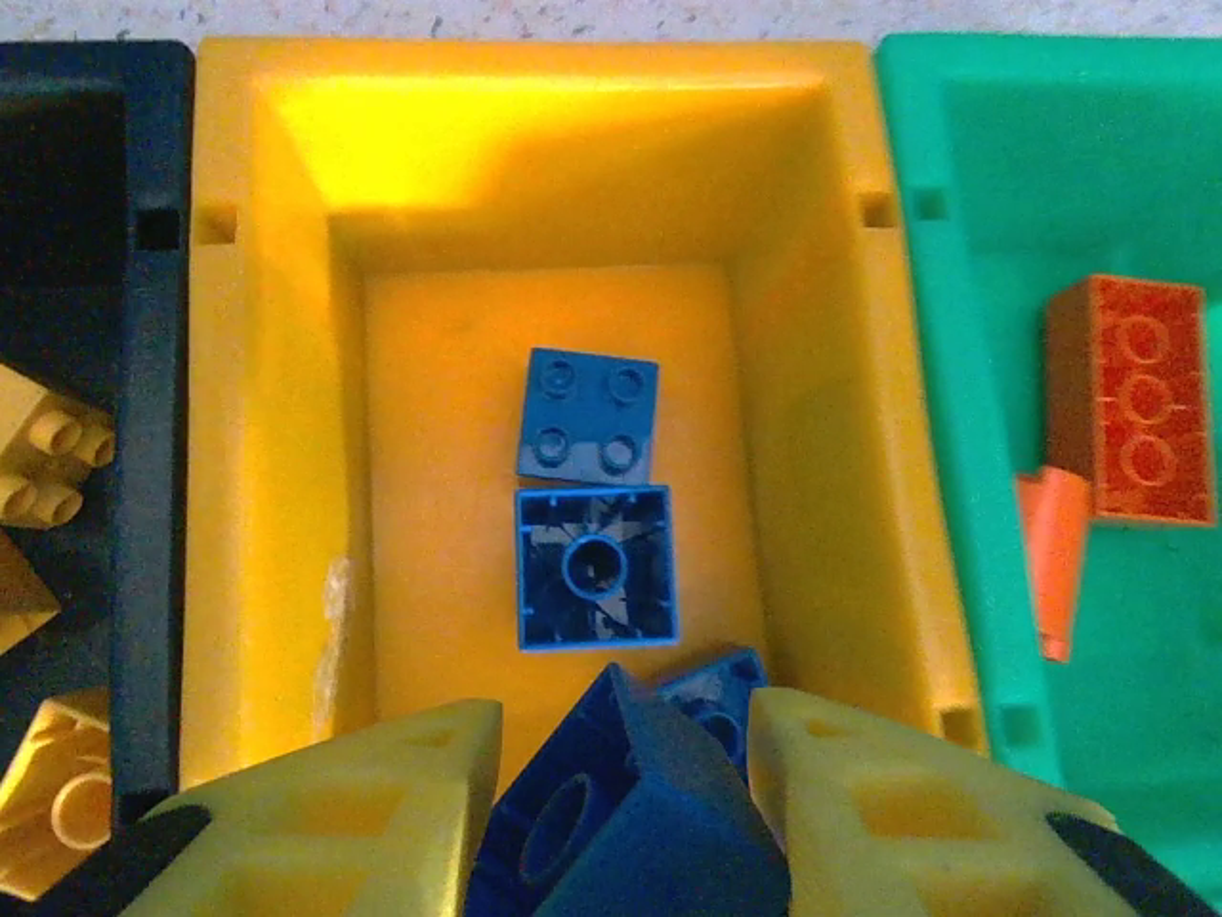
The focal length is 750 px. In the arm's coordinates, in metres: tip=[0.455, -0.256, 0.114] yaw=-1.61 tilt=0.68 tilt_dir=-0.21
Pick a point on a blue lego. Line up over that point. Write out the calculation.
Blue lego: pixel (632, 824)
Where the gripper would land: (621, 730)
Offset right in the picture ≈ -0.002 m
Offset up in the picture ≈ -0.005 m
Picture right, in the arm's axes = (cos(yaw), sin(yaw)) = (cos(-1.61), sin(-1.61)) = (-0.039, -0.999)
Picture up, in the arm's axes = (-sin(yaw), cos(yaw)) = (0.999, -0.039)
Move = offset right × picture right + offset up × picture up = -0.002 × (-0.039, -0.999) + (-0.005) × (0.999, -0.039) = (-0.005, 0.002) m
New position = tip + move = (0.455, -0.256) + (-0.005, 0.002) = (0.450, -0.254) m
Length of the move = √((-0.005)² + 0.002²) = 0.005 m
Lined up before moving (within 0.02 m)? 0.005 < 0.02, so yes
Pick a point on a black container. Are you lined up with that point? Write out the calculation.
Black container: pixel (153, 230)
Where the gripper would land: (621, 730)
Offset right in the picture ≈ -0.074 m
Offset up in the picture ≈ 0.074 m
Picture right, in the arm's axes = (cos(yaw), sin(yaw)) = (cos(-1.61), sin(-1.61)) = (-0.039, -0.999)
Picture up, in the arm's axes = (-sin(yaw), cos(yaw)) = (0.999, -0.039)
Move = offset right × picture right + offset up × picture up = -0.074 × (-0.039, -0.999) + 0.074 × (0.999, -0.039) = (0.077, 0.071) m
New position = tip + move = (0.455, -0.256) + (0.077, 0.071) = (0.532, -0.185) m
Length of the move = √(0.077² + 0.071²) = 0.105 m
Lined up (within 0.02 m)? 0.105 ≥ 0.02, so no
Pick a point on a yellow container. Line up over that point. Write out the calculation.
Yellow container: pixel (287, 383)
Where the gripper would land: (621, 730)
Offset right in the picture ≈ -0.055 m
Offset up in the picture ≈ 0.053 m
Picture right, in the arm's axes = (cos(yaw), sin(yaw)) = (cos(-1.61), sin(-1.61)) = (-0.039, -0.999)
Picture up, in the arm's axes = (-sin(yaw), cos(yaw)) = (0.999, -0.039)
Move = offset right × picture right + offset up × picture up = -0.055 × (-0.039, -0.999) + 0.053 × (0.999, -0.039) = (0.055, 0.053) m
New position = tip + move = (0.455, -0.256) + (0.055, 0.053) = (0.510, -0.203) m
Length of the move = √(0.055² + 0.053²) = 0.076 m
Lined up before moving (within 0.02 m)? 0.076 ≥ 0.02, so no
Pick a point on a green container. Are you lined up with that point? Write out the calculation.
Green container: pixel (955, 287)
Where the gripper would land: (621, 730)
Offset right in the picture ≈ 0.060 m
Offset up in the picture ≈ 0.069 m
Picture right, in the arm's axes = (cos(yaw), sin(yaw)) = (cos(-1.61), sin(-1.61)) = (-0.039, -0.999)
Picture up, in the arm's axes = (-sin(yaw), cos(yaw)) = (0.999, -0.039)
Move = offset right × picture right + offset up × picture up = 0.060 × (-0.039, -0.999) + 0.069 × (0.999, -0.039) = (0.067, -0.063) m
New position = tip + move = (0.455, -0.256) + (0.067, -0.063) = (0.522, -0.319) m
Length of the move = √(0.067² + (-0.063)²) = 0.092 m
Lined up (within 0.02 m)? 0.092 ≥ 0.02, so no
